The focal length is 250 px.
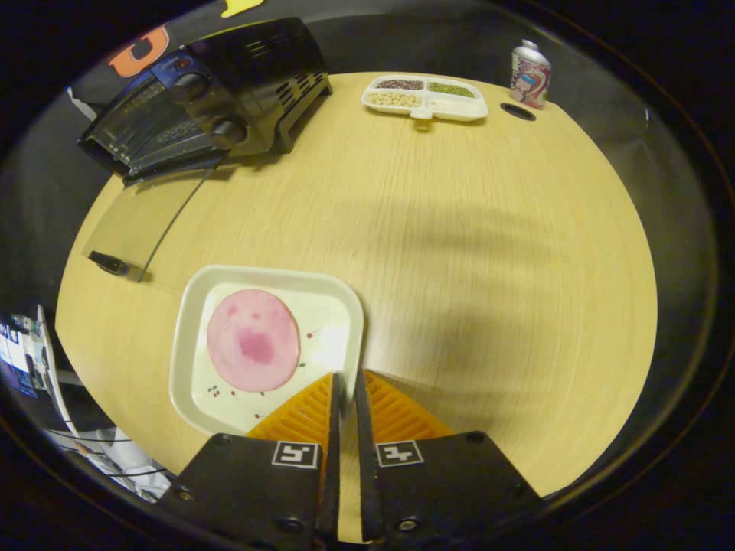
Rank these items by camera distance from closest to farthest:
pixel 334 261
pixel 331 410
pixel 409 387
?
pixel 331 410, pixel 409 387, pixel 334 261

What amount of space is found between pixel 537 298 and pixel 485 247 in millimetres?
59

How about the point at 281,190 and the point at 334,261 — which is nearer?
the point at 334,261

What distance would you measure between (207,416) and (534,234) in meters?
0.316

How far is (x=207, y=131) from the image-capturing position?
15.3cm

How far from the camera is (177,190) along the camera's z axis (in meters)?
0.241

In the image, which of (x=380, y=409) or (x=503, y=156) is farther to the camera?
(x=503, y=156)

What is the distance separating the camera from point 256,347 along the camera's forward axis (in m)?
0.152

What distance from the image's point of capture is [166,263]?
19.9 centimetres

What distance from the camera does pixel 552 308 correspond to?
0.467ft

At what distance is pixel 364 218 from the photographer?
0.607 ft

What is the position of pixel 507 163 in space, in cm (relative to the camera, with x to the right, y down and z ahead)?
(14.4, -12.7, 19.2)

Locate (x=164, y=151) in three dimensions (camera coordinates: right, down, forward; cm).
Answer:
(-27.2, -20.0, 20.6)

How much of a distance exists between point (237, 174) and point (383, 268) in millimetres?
209

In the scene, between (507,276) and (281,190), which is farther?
(281,190)

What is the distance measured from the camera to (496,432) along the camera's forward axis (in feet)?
0.385

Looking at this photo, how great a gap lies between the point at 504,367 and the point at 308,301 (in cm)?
14.5

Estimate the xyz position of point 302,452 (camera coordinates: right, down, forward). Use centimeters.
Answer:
(-2.0, 6.7, 5.9)

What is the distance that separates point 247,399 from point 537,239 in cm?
26.3

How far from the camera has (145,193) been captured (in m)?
0.263

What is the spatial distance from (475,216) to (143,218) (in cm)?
42.2

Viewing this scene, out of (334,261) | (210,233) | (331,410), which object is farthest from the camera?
(210,233)

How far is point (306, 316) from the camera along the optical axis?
0.527 ft
